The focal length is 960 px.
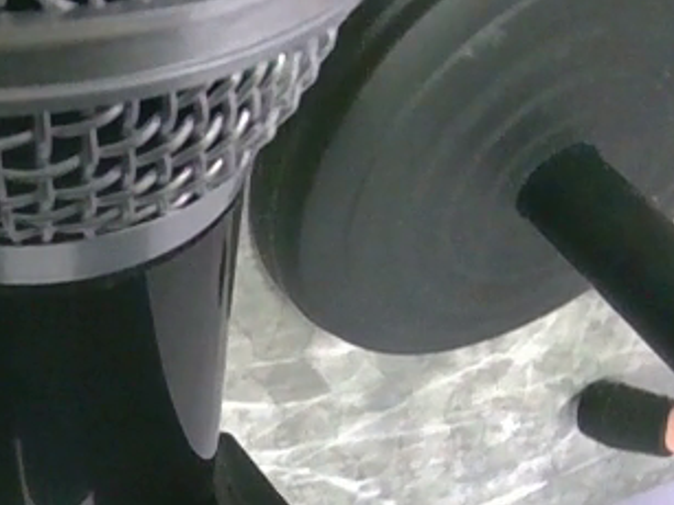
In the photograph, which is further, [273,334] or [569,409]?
[569,409]

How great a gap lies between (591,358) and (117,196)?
0.248m

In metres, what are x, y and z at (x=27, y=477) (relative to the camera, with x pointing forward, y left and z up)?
(0.097, 0.033, -0.024)

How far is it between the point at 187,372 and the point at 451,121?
0.097 meters

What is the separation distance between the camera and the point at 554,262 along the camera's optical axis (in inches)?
8.63

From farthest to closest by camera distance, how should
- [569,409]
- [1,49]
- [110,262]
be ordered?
[569,409]
[110,262]
[1,49]

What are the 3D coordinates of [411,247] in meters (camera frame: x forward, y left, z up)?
(0.200, -0.014, 0.001)

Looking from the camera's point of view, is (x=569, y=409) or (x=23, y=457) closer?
(x=23, y=457)

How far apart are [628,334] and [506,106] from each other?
140 millimetres

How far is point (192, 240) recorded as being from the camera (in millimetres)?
87

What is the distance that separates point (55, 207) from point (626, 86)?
0.147m

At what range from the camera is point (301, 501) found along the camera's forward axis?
28.4 centimetres

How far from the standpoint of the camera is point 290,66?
0.077m

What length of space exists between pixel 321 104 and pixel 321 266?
1.42 inches

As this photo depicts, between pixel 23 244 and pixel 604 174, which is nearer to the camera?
pixel 23 244

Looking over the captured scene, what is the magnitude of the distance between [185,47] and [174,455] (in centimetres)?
5.4

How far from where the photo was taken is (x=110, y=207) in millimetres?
76

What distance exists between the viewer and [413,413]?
0.278 meters

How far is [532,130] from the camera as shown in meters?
0.192

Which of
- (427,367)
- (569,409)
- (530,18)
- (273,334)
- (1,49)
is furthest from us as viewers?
(569,409)

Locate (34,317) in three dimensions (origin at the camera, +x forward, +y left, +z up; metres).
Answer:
(0.084, 0.028, -0.006)

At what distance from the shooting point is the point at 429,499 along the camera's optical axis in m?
0.320

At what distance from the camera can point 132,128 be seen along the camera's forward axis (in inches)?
2.75
